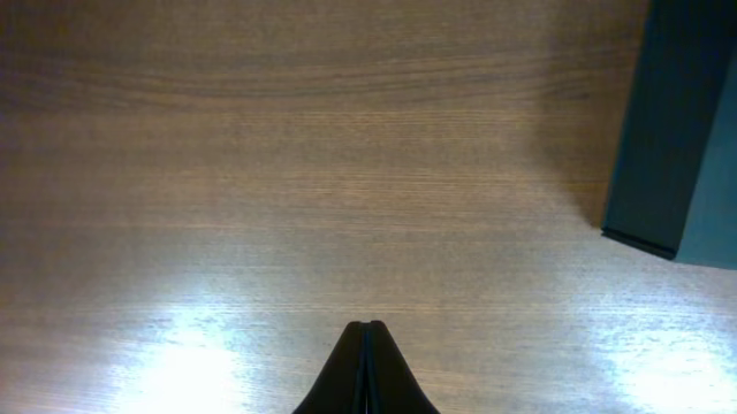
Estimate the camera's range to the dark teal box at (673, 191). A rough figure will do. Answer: 21 centimeters
